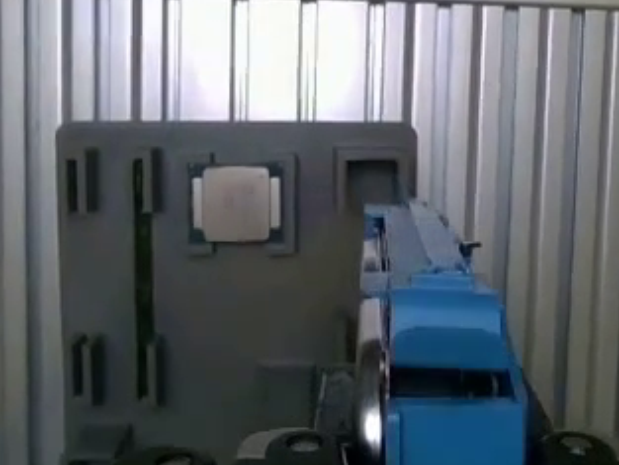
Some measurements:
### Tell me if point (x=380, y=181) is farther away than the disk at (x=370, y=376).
yep

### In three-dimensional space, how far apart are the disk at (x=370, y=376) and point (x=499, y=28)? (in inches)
about 13.9 inches

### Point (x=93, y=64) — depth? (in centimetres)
about 45.1 centimetres

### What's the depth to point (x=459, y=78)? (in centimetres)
about 44.9 centimetres

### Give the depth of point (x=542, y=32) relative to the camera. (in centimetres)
about 44.6 centimetres

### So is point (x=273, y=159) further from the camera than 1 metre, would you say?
nope

